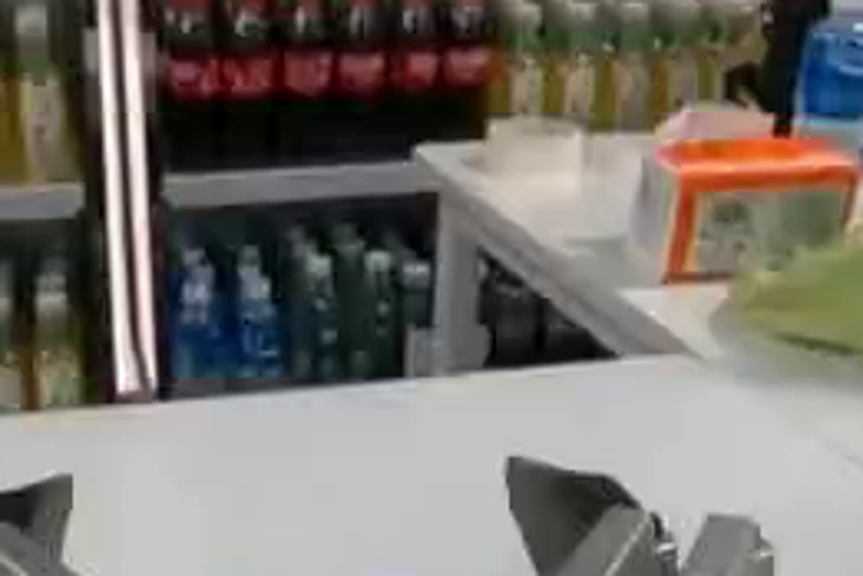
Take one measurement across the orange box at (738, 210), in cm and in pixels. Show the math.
True size ≈ 15.6 cm
Opposite edges: (636, 210), (851, 210)
Size in pixels = 851 - 636 = 215 px
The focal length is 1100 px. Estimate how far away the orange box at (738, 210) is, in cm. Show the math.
Depth = focal length × true size / size in pixels = 1100 × 15.6 / 215 = 79.8 cm
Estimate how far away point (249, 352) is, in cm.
142.3
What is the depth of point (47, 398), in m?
1.397
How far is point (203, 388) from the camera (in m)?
1.422
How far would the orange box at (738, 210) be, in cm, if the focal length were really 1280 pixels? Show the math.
Depth = focal length × true size / size in pixels = 1280 × 15.6 / 215 = 92.9 cm
